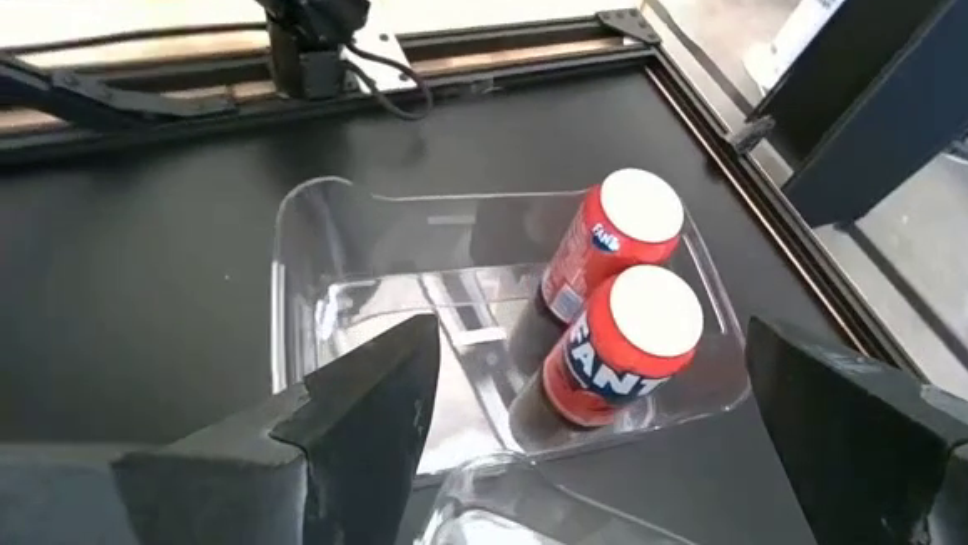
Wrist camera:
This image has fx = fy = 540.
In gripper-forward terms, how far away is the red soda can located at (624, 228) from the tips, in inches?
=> 8.1 inches.
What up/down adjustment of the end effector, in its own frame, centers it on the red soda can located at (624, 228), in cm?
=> Down 4.5 centimetres.
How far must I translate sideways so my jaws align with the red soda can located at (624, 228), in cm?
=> Right 3.8 centimetres.
